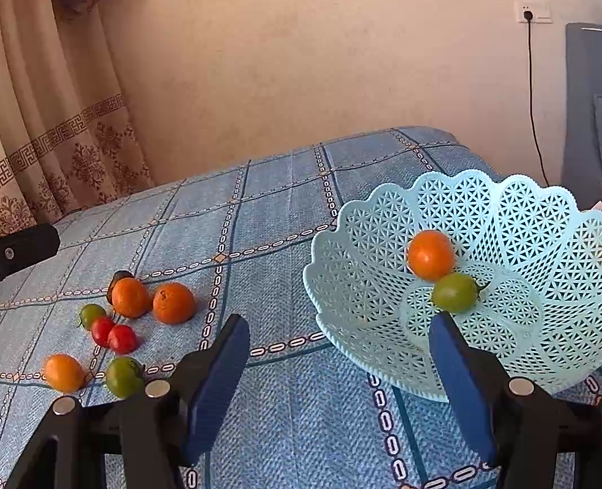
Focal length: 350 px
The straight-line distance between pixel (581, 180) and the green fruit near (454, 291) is 144.2 cm.
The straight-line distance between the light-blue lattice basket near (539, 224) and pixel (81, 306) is 48.1 cm.
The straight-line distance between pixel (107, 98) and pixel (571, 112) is 179.4 cm.
